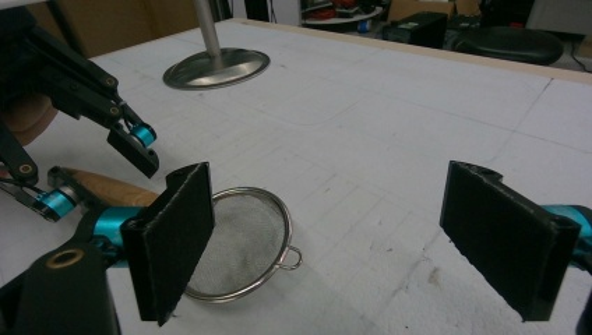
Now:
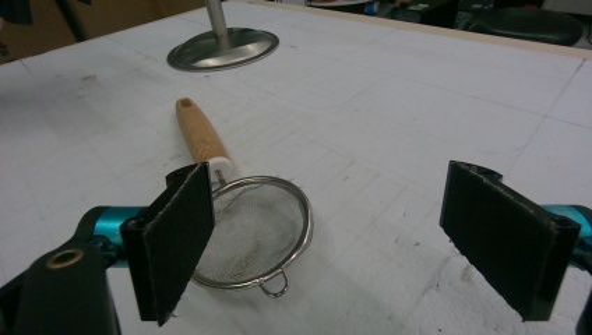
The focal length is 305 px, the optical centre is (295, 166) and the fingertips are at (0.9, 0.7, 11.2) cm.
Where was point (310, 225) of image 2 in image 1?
[292, 234]
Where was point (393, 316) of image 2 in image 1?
[365, 315]
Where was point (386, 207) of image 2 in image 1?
[363, 216]
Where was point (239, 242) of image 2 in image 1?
[225, 252]
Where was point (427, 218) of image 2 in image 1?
[401, 226]
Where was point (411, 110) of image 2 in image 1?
[390, 126]
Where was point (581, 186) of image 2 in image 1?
[542, 195]
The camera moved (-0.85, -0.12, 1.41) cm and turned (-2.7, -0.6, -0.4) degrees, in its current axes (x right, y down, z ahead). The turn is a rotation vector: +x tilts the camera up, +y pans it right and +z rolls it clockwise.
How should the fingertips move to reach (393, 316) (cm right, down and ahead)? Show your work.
Match in image 1: (365, 315)
Lens distortion: small
With the camera's turn undone = (365, 315) rotated by (2.7, 0.6, 0.4) degrees = (366, 298)
Parallax in x = 366 - 393 = -27 px
Pixels from centre = 366 - 295 = 71 px
Depth = (focal length × move right - pixels from centre × move ahead) / parallax = (305 × (-0.85) - 71 × 1.41) / (-27) = (-259.25 - 100.11) / (-27) = -359.36 / (-27) = 13.3 cm
Right of the camera = (x - centre x) × depth / focal length = (393 - 295) × 13.3 / 305 = 4.3 cm
Down from the camera = (y - centre y) × depth / focal length = (316 - 166) × 13.3 / 305 = 6.5 cm
Offset = (right, down, depth) - fingertips = (4.3, 6.5, 13.3) - (0.9, 0.7, 11.2) = (3.4, 5.8, 2.1) cm
Is that point where the fingertips would close? no
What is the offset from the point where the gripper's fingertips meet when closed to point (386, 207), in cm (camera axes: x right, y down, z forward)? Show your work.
Match in image 1: (363, 216)
Lens distortion: small
With the camera's turn undone = (363, 216) rotated by (2.7, 0.6, 0.4) degrees = (366, 202)
Parallax in x = 366 - 386 = -20 px
Pixels from centre = 366 - 295 = 71 px
Depth = (focal length × move right - pixels from centre × move ahead) / parallax = (305 × (-0.85) - 71 × 1.41) / (-20) = (-259.25 - 100.11) / (-20) = -359.36 / (-20) = 18.0 cm
Right of the camera = (x - centre x) × depth / focal length = (386 - 295) × 18.0 / 305 = 5.4 cm
Down from the camera = (y - centre y) × depth / focal length = (207 - 166) × 18.0 / 305 = 2.4 cm
Offset = (right, down, depth) - fingertips = (5.4, 2.4, 18.0) - (0.9, 0.7, 11.2) = (4.5, 1.7, 6.8) cm
Is that point where the fingertips would close? no
